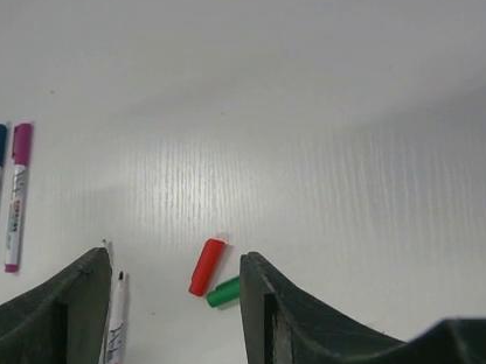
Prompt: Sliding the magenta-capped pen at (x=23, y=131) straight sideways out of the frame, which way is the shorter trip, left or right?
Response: left

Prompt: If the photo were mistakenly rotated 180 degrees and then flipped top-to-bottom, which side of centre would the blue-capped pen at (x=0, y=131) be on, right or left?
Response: right

